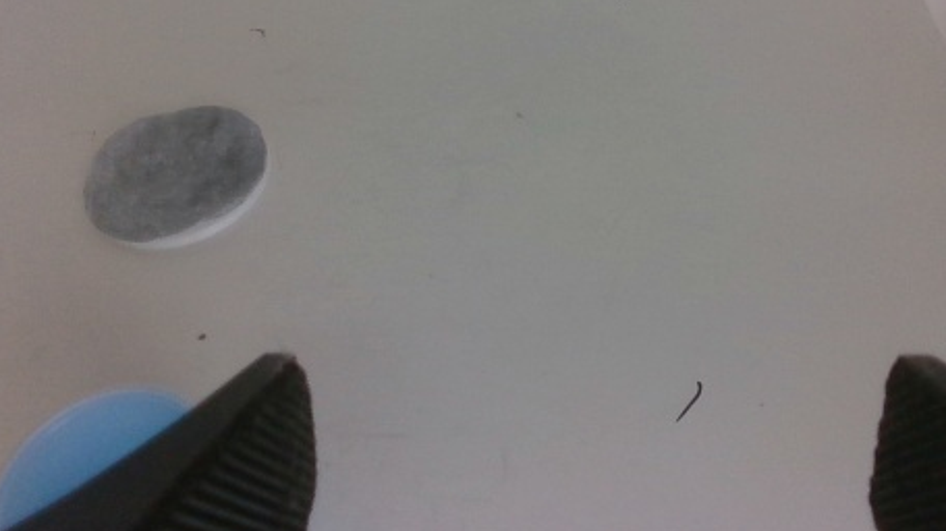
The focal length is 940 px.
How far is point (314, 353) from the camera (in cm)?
39.3
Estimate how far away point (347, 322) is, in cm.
40.1
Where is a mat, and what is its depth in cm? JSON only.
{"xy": [177, 173], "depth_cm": 46.3}
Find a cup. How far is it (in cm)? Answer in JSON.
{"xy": [84, 455], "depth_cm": 29.7}
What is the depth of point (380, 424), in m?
0.369
